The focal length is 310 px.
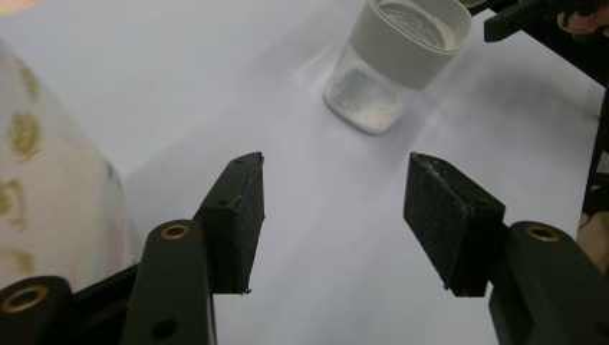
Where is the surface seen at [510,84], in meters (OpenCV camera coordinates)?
(0.253, -0.109, 0.381)

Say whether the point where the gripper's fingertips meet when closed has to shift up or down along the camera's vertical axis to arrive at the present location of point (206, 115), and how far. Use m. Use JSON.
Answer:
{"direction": "up", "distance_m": 0.048}

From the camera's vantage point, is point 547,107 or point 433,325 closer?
point 433,325

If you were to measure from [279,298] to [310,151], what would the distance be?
118 millimetres

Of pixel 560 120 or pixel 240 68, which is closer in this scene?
pixel 240 68

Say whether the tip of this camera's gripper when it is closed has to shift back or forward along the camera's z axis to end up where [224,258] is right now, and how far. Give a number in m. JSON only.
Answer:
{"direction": "back", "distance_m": 0.035}

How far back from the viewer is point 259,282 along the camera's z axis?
0.682 ft

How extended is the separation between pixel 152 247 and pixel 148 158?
18.1 cm

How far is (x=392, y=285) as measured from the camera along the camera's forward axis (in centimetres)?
23.1

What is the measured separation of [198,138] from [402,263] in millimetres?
186

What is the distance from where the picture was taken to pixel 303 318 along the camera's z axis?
20.5cm

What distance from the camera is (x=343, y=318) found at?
212 millimetres

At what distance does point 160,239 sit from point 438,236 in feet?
0.23

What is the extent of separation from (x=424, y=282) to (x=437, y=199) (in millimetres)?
181

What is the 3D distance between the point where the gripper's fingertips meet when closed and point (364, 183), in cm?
15.8

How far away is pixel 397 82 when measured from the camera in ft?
0.74

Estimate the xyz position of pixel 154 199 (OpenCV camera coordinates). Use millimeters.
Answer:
(-103, 18, 214)

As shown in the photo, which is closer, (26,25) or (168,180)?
(168,180)

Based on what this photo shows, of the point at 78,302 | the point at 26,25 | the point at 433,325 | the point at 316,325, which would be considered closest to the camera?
the point at 78,302

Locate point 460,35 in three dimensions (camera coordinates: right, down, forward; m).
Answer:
(0.117, -0.103, 0.232)

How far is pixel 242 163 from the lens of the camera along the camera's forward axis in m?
0.10

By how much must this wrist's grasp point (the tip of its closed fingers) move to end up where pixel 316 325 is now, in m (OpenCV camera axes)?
(-0.002, 0.099, 0.094)

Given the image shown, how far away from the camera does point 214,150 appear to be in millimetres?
242

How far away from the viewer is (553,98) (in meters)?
0.39

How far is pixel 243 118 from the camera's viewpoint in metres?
0.26

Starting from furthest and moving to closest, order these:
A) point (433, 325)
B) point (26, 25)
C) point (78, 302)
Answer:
point (26, 25) → point (433, 325) → point (78, 302)

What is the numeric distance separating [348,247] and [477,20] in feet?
1.26
